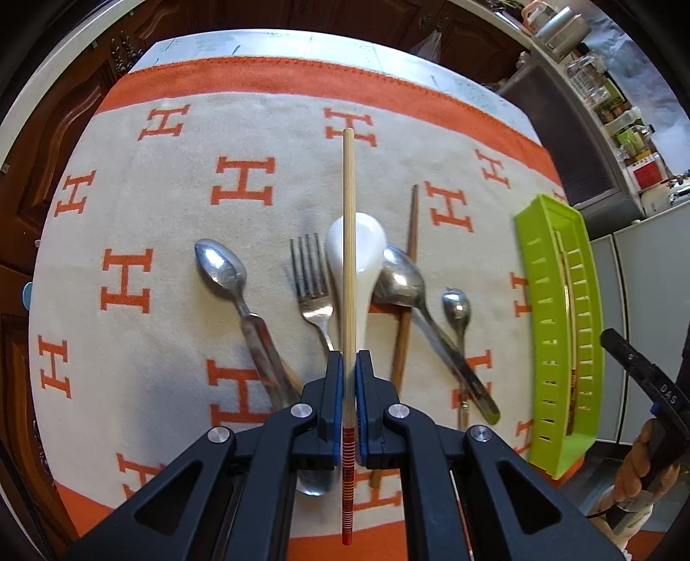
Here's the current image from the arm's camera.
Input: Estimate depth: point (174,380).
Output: about 13.8cm
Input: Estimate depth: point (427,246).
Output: about 20.2cm
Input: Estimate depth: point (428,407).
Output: about 17.8cm
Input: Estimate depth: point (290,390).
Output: about 14.2cm
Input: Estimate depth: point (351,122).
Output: about 20.8cm
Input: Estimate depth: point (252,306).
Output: about 16.1cm
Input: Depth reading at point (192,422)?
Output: about 13.6cm
